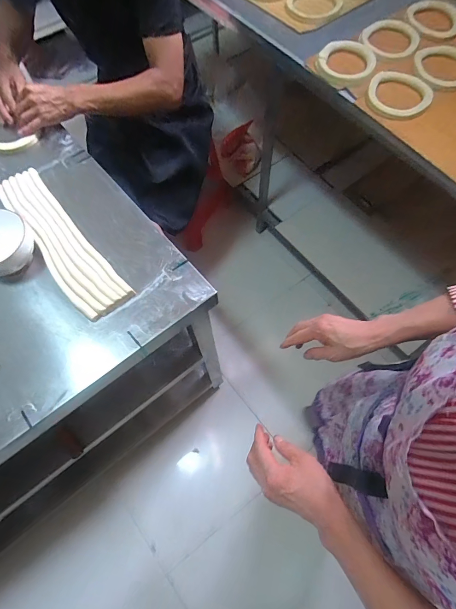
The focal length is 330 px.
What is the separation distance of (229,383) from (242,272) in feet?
1.910

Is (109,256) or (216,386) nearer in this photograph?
(109,256)

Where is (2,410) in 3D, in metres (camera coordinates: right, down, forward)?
(-0.404, 0.195, 0.580)

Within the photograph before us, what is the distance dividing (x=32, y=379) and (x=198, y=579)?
106.8cm

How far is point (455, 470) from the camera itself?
0.228 metres

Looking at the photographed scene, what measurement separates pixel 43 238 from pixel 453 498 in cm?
81.4

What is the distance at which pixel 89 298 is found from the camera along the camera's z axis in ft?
2.164

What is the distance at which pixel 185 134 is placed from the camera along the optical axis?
1183 mm

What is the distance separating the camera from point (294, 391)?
139.9 centimetres

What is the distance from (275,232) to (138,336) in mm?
1222

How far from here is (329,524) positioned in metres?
0.333

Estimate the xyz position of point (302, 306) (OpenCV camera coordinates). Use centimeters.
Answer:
(36.9, 2.5, 159.2)

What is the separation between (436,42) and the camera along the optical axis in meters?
1.010

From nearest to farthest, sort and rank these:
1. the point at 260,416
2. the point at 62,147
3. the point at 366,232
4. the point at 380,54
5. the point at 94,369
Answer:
the point at 94,369 → the point at 62,147 → the point at 380,54 → the point at 260,416 → the point at 366,232

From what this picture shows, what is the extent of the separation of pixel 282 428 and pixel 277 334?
0.444 metres

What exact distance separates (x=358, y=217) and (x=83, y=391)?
4.735 feet

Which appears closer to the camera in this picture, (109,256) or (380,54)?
(109,256)

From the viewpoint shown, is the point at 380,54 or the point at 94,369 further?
the point at 380,54

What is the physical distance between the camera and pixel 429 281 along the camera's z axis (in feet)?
4.809

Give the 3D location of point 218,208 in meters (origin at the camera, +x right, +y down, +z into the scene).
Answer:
(-0.041, -0.462, 1.712)

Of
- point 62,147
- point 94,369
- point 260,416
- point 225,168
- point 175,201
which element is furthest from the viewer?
point 225,168

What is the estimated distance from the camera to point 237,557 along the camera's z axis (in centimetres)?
118.3

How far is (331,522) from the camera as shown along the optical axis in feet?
1.094
